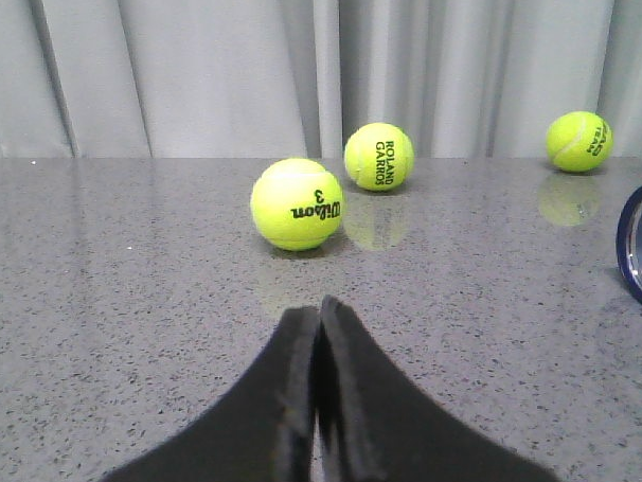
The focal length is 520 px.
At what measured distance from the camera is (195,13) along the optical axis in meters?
0.580

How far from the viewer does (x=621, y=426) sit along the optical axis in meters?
0.225

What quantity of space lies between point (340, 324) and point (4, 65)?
0.662 meters

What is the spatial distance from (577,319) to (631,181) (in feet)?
1.018

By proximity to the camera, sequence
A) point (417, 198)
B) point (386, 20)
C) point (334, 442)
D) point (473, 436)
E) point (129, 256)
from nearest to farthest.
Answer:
1. point (473, 436)
2. point (334, 442)
3. point (129, 256)
4. point (417, 198)
5. point (386, 20)

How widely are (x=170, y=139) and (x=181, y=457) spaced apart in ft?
2.072

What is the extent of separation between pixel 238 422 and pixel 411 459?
0.023 m

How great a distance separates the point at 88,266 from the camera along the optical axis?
0.374 metres

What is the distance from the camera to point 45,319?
1.017ft

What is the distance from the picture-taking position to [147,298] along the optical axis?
331 mm

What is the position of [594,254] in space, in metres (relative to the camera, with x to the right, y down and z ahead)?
(0.198, 0.010, 0.380)

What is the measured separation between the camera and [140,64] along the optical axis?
0.611m

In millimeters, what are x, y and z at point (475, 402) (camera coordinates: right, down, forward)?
(70, 73, 240)

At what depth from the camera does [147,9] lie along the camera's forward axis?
581 millimetres

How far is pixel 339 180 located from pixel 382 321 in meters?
0.280

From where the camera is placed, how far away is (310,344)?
0.101m

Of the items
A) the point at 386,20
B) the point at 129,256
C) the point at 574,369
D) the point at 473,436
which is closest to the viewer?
the point at 473,436

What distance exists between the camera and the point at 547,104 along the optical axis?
0.623 meters

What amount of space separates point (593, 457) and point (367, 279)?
0.169 m

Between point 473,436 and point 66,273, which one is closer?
point 473,436

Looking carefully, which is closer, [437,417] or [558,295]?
[437,417]

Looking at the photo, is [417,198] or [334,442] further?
[417,198]

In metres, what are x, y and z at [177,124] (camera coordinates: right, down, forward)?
(-0.179, -0.145, 0.641)
